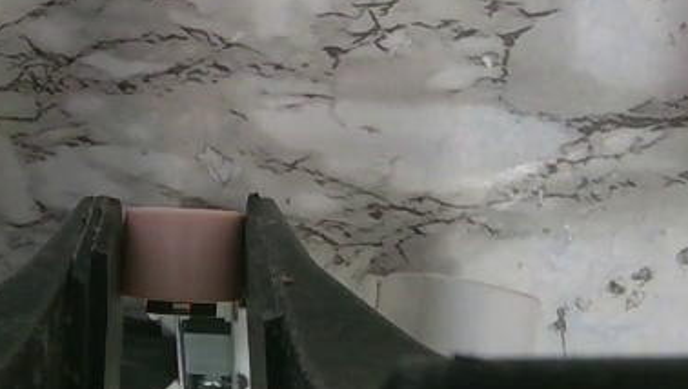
Checking the pink block @ (181, 251) against the surface at (241, 109), the farther from the camera turns out to be the surface at (241, 109).
The photo places the surface at (319, 226) at a depth of 0.214 metres.
A string stretched from the pink block @ (181, 251) to the surface at (244, 137) would measure 0.073 metres.
The camera's distance to the surface at (126, 149) comes out to 0.206 metres.
The surface at (659, 6) sits 0.193 metres from the camera.
Along the camera's viewing axis, the surface at (341, 157) is 0.207 metres out.
Along the camera's viewing axis, the surface at (190, 22) is 0.193 metres out.
The distance of the surface at (341, 157) from the surface at (241, 109) is about 0.029 metres.
